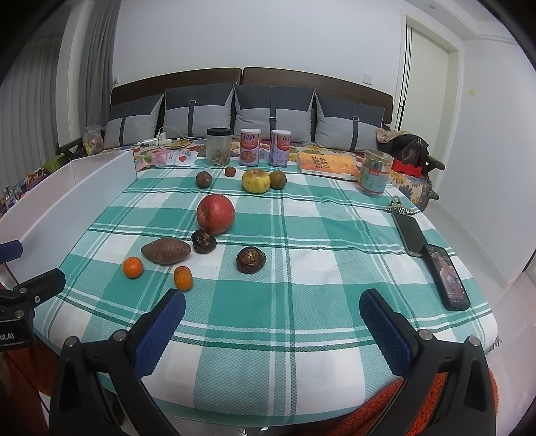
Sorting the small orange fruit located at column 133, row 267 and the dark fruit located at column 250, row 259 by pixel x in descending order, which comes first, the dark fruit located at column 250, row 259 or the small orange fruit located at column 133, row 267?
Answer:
The dark fruit
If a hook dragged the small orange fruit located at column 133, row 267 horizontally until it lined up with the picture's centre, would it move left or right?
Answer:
Right
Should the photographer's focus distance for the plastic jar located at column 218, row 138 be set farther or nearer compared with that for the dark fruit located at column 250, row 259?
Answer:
Farther
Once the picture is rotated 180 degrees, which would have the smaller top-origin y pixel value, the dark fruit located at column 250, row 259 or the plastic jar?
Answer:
The dark fruit
